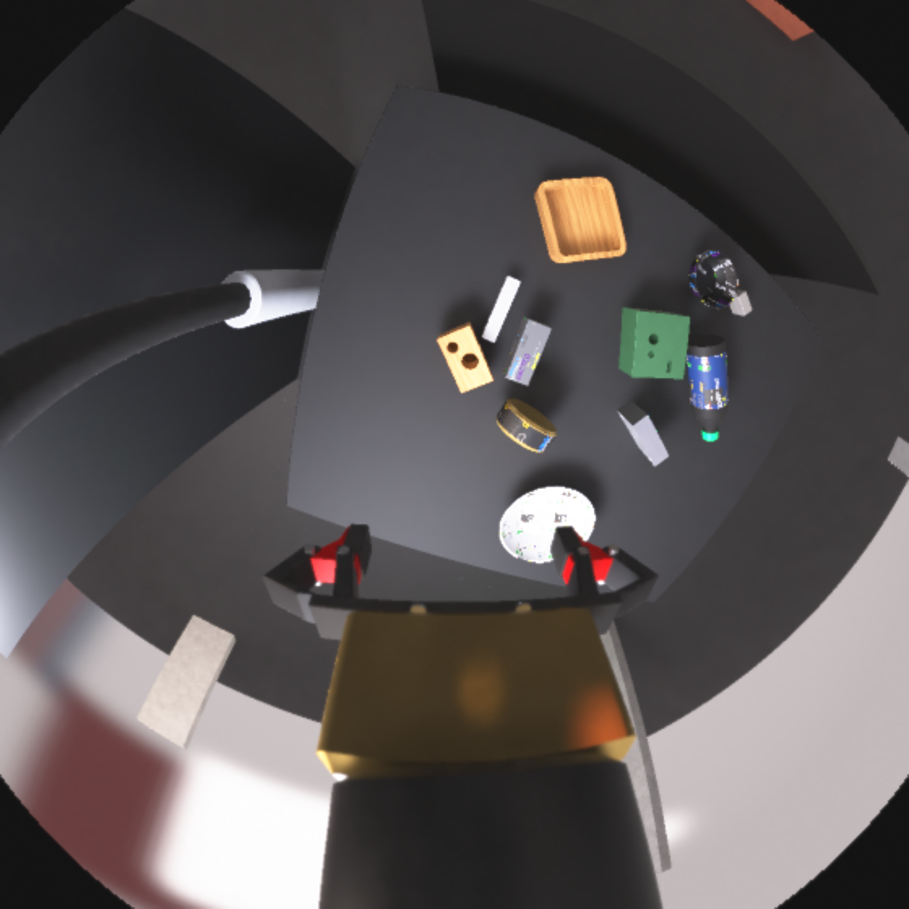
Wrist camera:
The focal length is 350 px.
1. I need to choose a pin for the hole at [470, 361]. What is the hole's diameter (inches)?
approximately 0.9 inches
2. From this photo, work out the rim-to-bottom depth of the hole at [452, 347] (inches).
approximately 1.2 inches
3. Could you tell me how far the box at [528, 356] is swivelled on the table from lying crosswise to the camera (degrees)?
approximately 72°
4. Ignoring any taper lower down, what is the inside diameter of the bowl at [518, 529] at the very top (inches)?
approximately 6.3 inches
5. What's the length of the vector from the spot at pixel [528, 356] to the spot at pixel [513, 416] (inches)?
approximately 3.2 inches
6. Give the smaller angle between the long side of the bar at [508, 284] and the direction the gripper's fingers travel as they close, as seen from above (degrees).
approximately 71°
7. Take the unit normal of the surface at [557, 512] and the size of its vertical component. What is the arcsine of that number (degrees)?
approximately 90°
